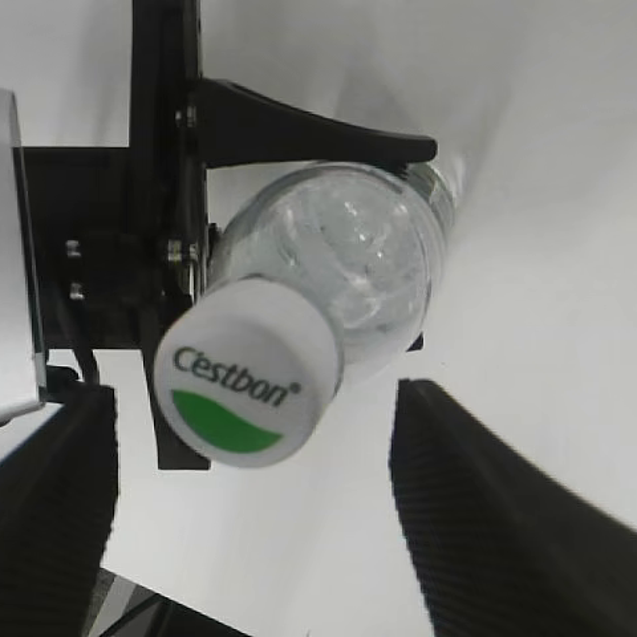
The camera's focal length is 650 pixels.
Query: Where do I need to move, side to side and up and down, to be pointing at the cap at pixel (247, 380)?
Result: 1 millimeter left; 10 millimeters up.
